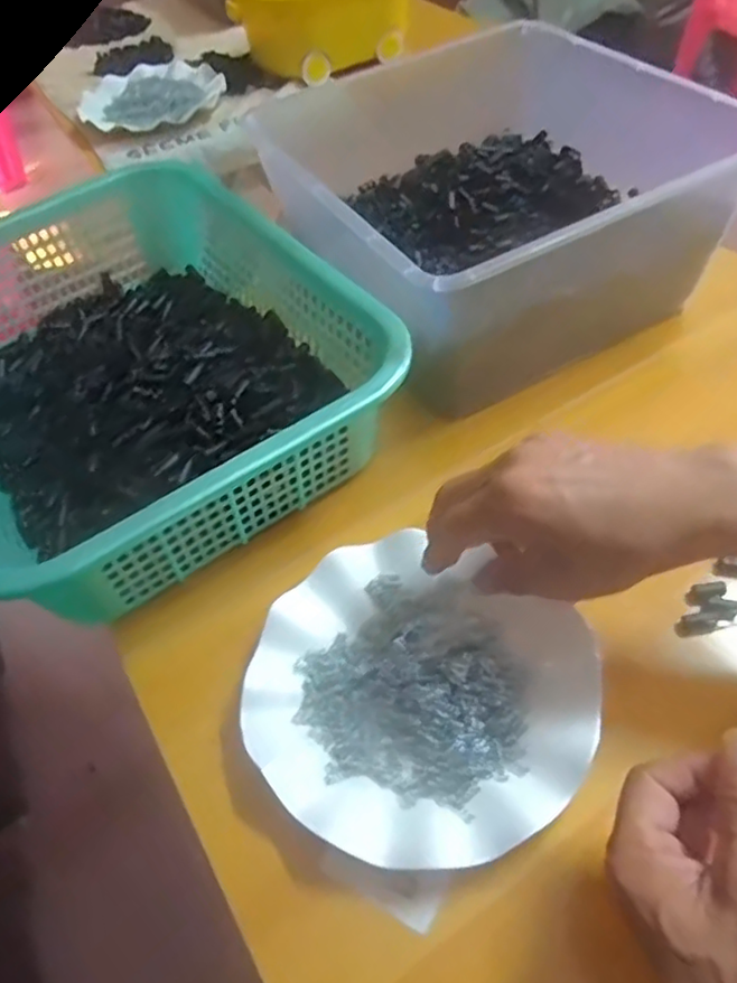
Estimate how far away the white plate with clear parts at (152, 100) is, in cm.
91.6
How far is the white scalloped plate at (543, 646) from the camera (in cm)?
38.9
